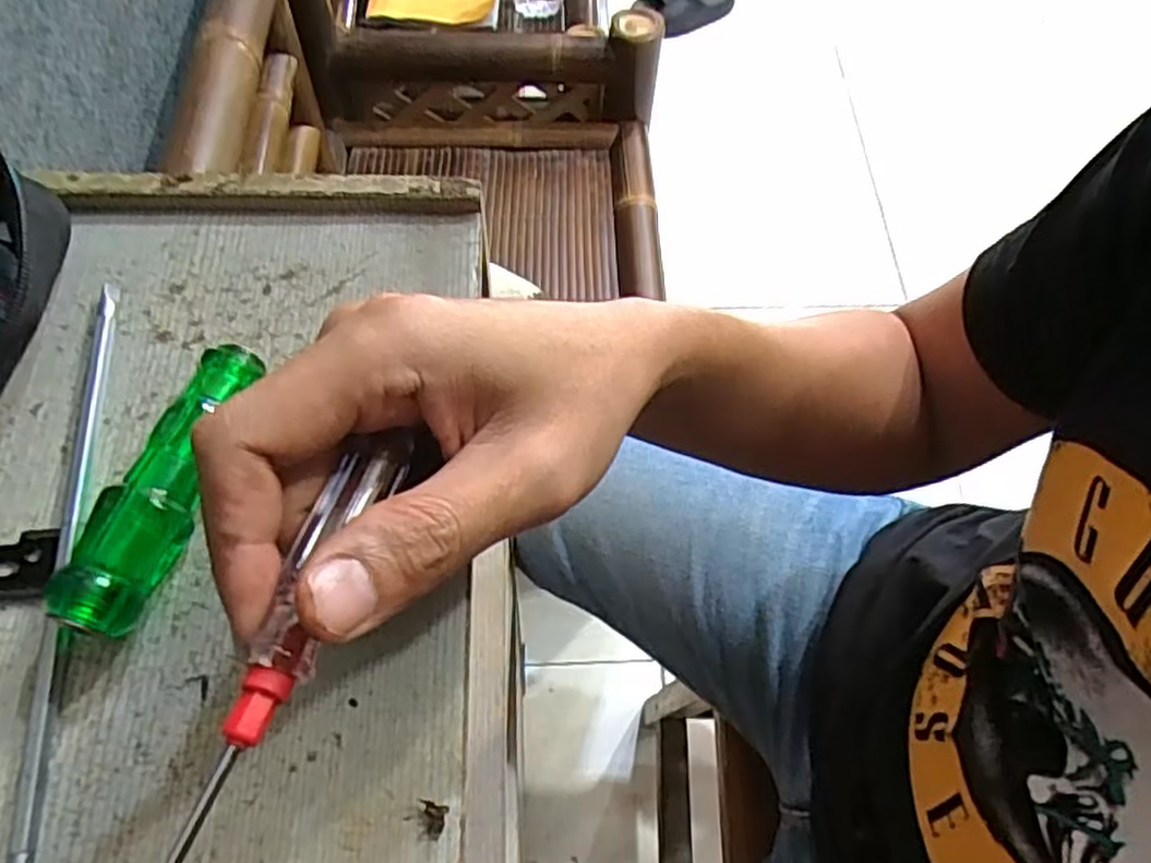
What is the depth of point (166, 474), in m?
0.233
